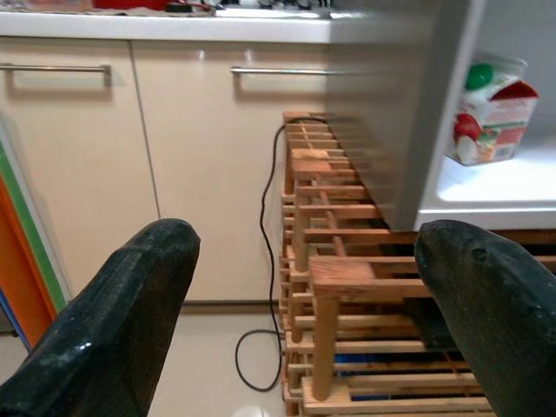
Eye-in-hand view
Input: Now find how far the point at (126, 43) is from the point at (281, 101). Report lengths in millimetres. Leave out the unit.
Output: 315
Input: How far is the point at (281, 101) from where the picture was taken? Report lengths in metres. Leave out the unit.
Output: 0.708
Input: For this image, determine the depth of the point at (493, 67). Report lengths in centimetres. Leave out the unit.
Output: 36.3
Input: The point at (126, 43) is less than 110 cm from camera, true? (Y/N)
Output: Y
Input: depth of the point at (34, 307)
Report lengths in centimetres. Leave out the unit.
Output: 90.3
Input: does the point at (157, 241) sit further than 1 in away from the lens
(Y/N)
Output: Y
